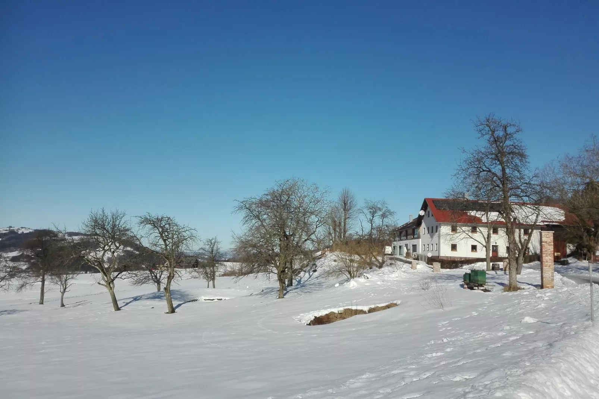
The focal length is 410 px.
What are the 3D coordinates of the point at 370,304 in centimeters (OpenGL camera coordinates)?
(409, -605, -2370)

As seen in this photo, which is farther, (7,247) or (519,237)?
(7,247)

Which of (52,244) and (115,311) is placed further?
(52,244)

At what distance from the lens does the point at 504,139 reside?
846 inches

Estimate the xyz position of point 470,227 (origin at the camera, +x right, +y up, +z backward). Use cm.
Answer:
(2353, -383, -5675)

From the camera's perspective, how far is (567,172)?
1375 inches

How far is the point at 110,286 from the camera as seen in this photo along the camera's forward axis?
3419cm

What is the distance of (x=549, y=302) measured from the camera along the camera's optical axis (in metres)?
16.3

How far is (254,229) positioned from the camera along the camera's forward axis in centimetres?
3481

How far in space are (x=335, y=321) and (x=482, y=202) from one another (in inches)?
431

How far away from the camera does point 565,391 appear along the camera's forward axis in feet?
21.9

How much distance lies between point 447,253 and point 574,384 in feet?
175

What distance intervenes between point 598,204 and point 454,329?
77.5ft

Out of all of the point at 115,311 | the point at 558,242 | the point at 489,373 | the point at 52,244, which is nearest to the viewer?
the point at 489,373

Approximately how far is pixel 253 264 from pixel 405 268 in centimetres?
2036

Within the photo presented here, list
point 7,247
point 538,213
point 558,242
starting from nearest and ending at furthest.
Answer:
point 538,213 < point 558,242 < point 7,247

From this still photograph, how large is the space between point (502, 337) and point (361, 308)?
40.0 ft

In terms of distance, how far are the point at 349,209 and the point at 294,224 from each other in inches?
1739

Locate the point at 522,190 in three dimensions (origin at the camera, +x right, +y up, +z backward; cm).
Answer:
(1167, 48, -2156)

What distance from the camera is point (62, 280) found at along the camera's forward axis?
136 ft

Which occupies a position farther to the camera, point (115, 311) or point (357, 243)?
point (357, 243)

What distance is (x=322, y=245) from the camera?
38250 mm

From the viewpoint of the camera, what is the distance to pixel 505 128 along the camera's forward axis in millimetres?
21438
